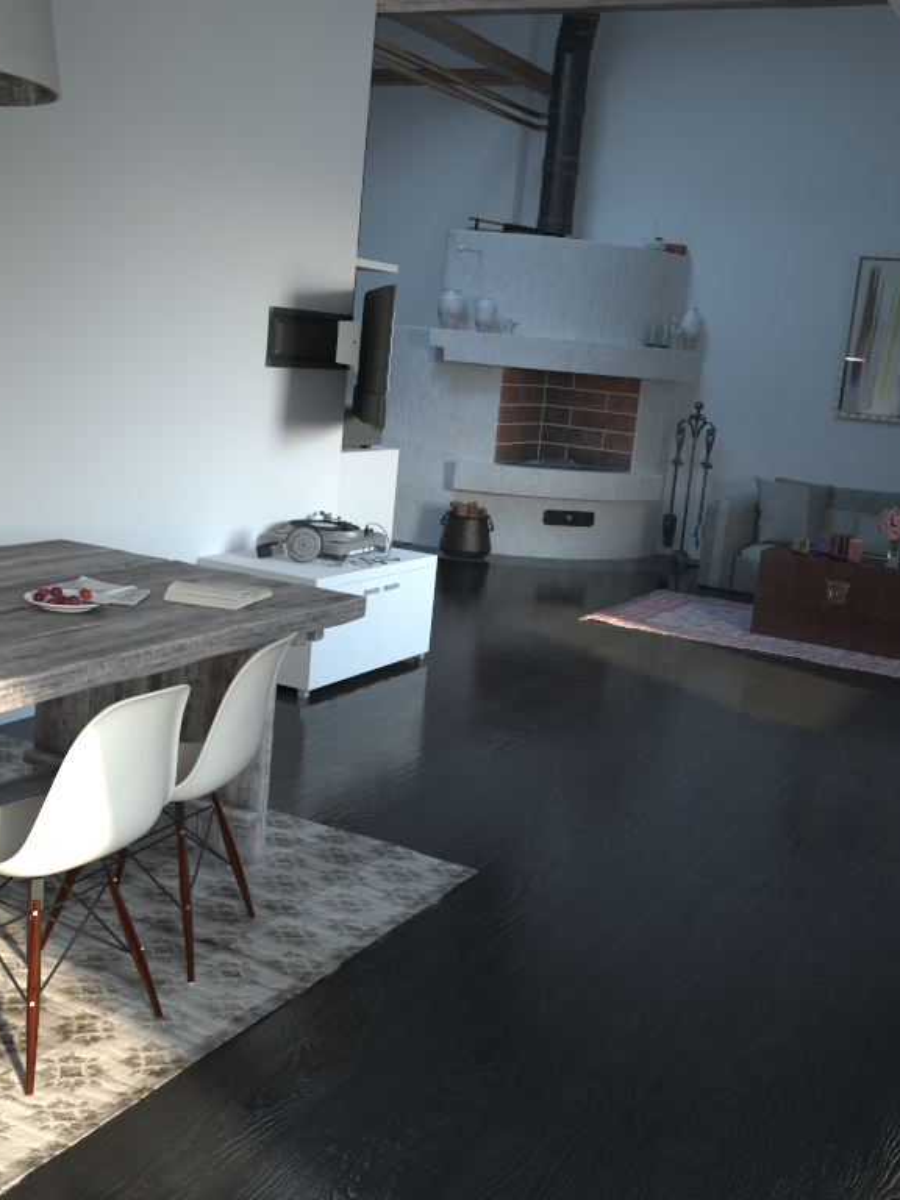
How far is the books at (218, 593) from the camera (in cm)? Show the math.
Opposite edges: (169, 585), (269, 597)
Actual size ≈ 26.9 cm
Size in pixels = √((269 − 169)² + (597 − 585)²) = 101 px
Focal length ≈ 1390 px
Depth = focal length × actual size / size in pixels = 1390 × 26.9 / 101 = 370.2 cm
